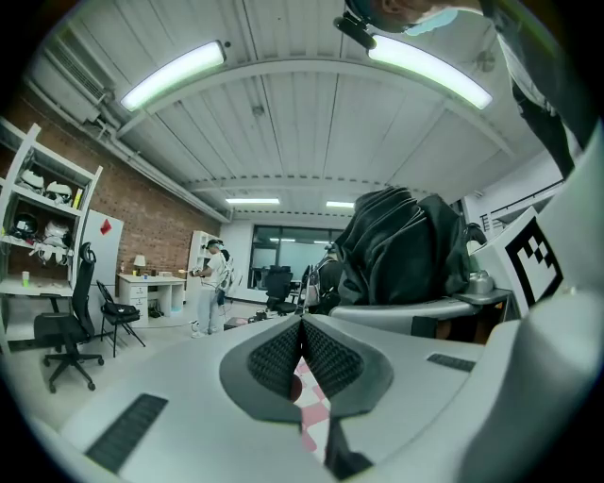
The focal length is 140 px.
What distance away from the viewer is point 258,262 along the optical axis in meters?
4.425

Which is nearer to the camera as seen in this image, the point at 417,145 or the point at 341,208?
the point at 417,145

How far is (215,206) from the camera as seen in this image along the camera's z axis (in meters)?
4.040

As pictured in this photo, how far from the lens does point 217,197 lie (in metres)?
3.502

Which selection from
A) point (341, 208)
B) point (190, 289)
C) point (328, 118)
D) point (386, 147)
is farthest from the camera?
point (341, 208)

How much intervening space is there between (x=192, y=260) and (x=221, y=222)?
1.900m

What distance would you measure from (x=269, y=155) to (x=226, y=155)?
749mm

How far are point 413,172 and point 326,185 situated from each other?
1658 millimetres

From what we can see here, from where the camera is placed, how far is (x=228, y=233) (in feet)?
14.842

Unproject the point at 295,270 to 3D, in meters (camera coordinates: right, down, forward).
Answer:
(-0.197, 0.879, 4.382)

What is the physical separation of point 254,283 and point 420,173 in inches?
200.95

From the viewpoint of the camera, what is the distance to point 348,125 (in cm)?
145.8

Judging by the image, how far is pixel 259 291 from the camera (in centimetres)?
423.9

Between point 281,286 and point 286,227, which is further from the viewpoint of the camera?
point 286,227

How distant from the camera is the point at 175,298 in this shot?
2306mm

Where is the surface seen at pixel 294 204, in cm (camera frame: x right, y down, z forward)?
(-19.8, -104.0, 381.3)

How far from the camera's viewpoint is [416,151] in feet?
5.188
